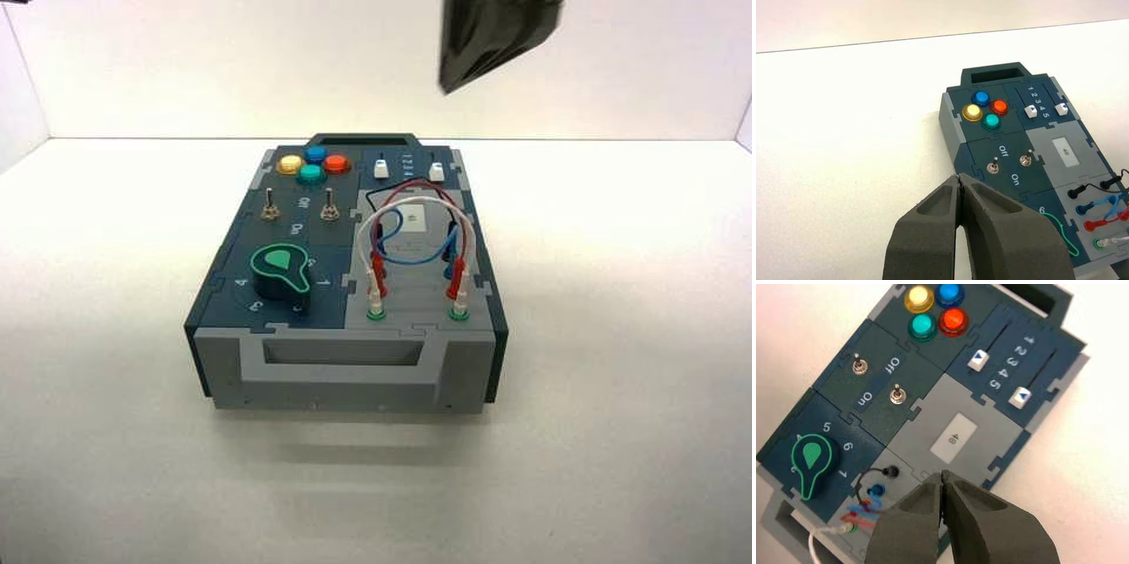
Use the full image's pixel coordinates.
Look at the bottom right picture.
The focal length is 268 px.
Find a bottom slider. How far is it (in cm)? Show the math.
Location: (1021, 398)
Edges: (1013, 405), (1026, 389)
Size in the image = sqrt((1026 - 1013)^2 + (405 - 389)^2) = 21 px
Actual size: about 1.9 cm
Depth = focal length * actual size / size in the image = 268 * 1.9 / 21 = 24.2 cm
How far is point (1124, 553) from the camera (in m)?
0.32
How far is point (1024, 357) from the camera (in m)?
0.27
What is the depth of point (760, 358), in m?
0.40
